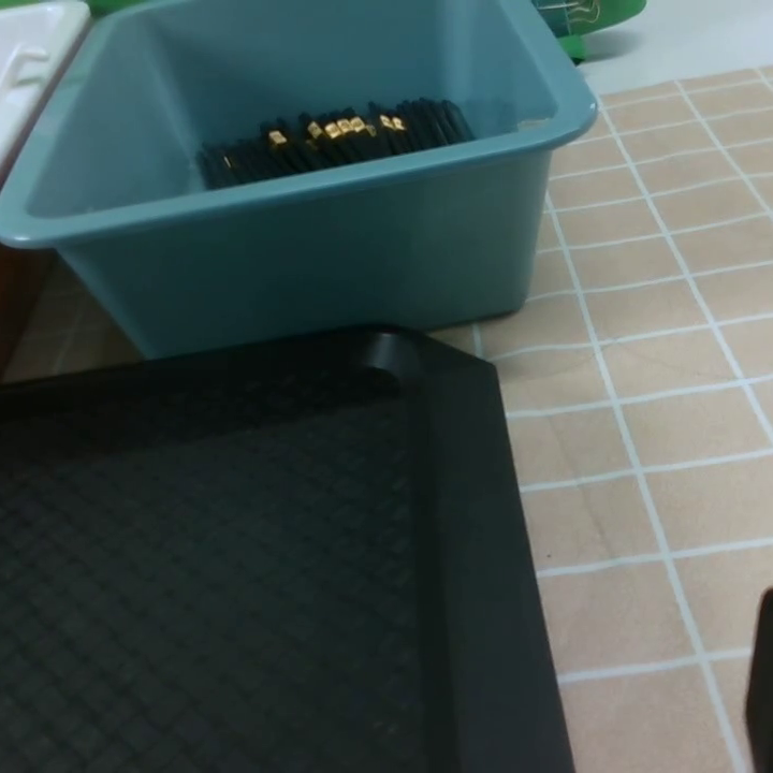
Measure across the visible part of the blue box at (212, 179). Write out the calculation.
Real span ≈ 21.7 cm
Edges: (12, 179), (547, 179)
Span in pixels = 547 − 12 = 535 px
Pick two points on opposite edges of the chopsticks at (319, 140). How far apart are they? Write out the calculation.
Real span ≈ 17.0 cm
Edges: (198, 163), (462, 114)
Span in pixels = √((462 − 198)² + (163 − 114)²) = 269 px
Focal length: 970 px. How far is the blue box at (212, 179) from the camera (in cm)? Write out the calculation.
Distance from the camera = focal length × real span ÷ span in pixels = 970 × 21.7 ÷ 535 = 39.3 cm
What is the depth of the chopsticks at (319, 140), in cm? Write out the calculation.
Distance from the camera = focal length × real span ÷ span in pixels = 970 × 17.0 ÷ 269 = 61.3 cm
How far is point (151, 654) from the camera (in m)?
0.303
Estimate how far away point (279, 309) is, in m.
0.411
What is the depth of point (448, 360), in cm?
37.1
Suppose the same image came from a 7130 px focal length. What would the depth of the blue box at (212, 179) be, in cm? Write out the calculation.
Distance from the camera = focal length × real span ÷ span in pixels = 7130 × 21.7 ÷ 535 = 289.2 cm
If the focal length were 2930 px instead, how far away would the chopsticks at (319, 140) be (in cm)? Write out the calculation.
Distance from the camera = focal length × real span ÷ span in pixels = 2930 × 17.0 ÷ 269 = 185.2 cm
